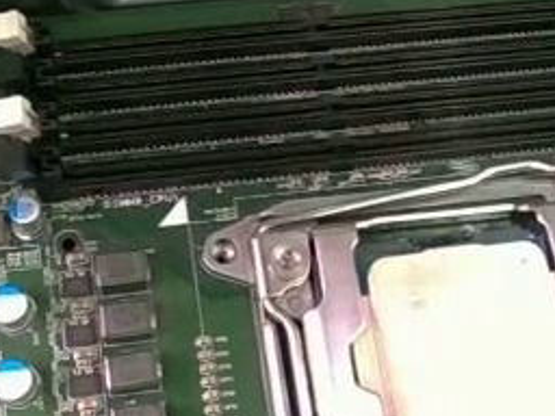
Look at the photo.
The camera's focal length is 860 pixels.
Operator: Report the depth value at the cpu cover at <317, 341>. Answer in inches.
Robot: 7 inches from the camera.
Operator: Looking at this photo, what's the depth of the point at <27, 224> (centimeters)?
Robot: Its depth is about 17 centimeters.
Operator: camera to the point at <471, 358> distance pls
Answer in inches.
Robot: It's 7 inches away.
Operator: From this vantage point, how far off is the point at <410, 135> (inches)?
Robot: Roughly 8 inches from the viewpoint.
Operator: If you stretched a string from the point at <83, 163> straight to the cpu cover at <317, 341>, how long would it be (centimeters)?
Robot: approx 6 centimeters
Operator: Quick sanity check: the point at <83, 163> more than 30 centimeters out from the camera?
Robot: nope
